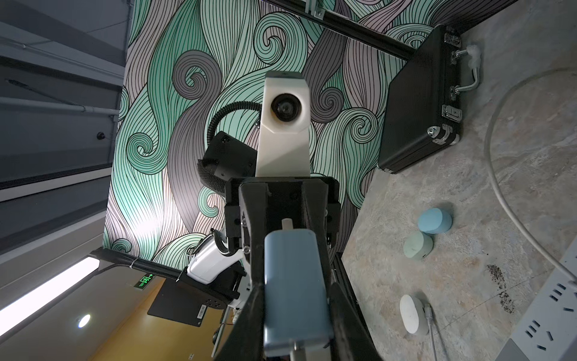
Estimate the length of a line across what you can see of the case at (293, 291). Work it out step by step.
True size ~ 2.5 cm
Endpoints: (265, 295), (325, 288)
Size in the image = sqrt((325 - 265)**2 + (295 - 288)**2) = 60 px
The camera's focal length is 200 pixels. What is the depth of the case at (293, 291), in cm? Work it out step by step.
Depth = focal length * true size / size in the image = 200 * 2.5 / 60 = 8.3 cm
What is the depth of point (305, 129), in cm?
16.2
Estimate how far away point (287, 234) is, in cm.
9.8
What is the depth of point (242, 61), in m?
0.717
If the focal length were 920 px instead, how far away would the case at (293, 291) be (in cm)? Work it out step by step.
Depth = focal length * true size / size in the image = 920 * 2.5 / 60 = 38.3 cm
